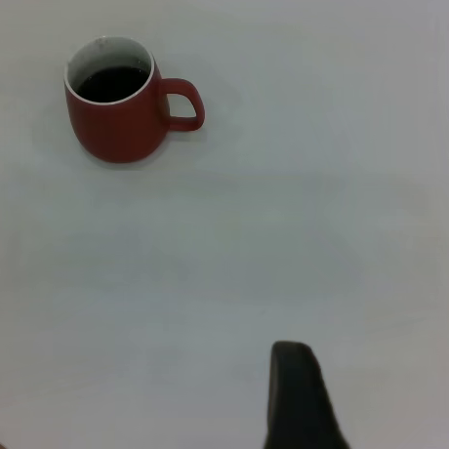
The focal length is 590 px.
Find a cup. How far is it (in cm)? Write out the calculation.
Pixel: (120, 102)
Opposite edges: (96, 39), (156, 149)
Size in the image = √((156 − 96)² + (149 − 39)²) = 125 px
Real size ≈ 11.2 cm
Distance = focal length × real size / size in the image = 590 × 11.2 / 125 = 52.9 cm
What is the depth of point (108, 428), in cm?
45.2
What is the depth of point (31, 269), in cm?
52.0
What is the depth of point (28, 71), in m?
0.631
